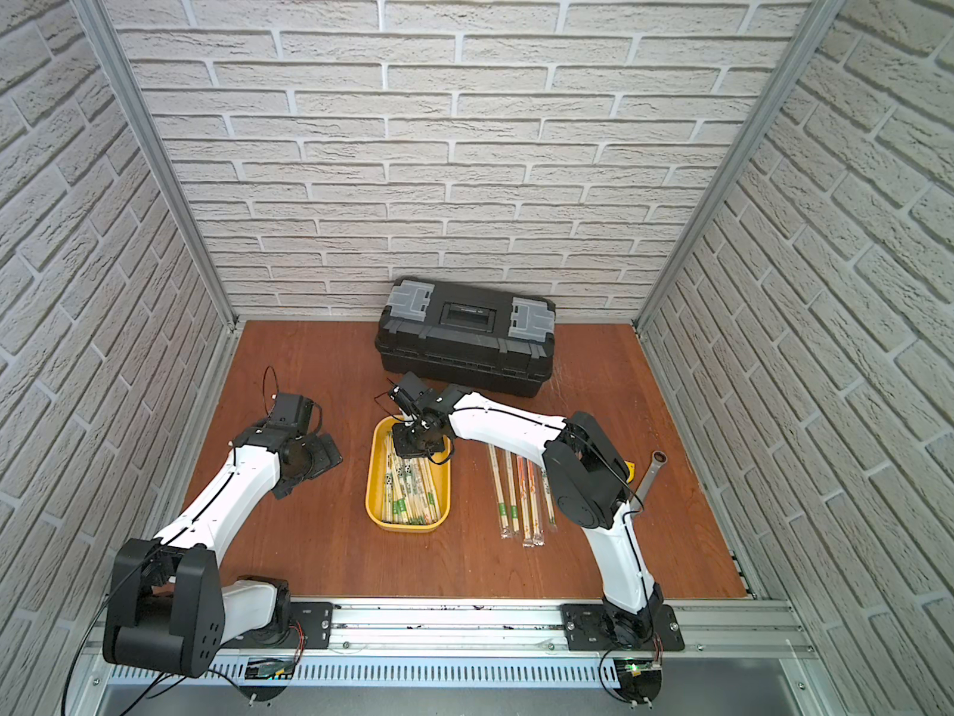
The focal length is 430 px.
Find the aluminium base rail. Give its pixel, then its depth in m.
(287, 658), 0.739 m
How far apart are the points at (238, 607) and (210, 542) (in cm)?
16.2
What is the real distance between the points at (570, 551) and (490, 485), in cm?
19.6
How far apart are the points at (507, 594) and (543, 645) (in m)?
0.094
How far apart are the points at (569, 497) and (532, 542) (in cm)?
37.1
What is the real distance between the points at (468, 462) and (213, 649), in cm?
61.9
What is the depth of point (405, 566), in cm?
82.4
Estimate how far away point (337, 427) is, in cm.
102.0
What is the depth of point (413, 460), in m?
0.934
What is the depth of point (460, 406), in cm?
68.1
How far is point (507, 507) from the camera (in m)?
0.893
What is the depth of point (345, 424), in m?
1.019
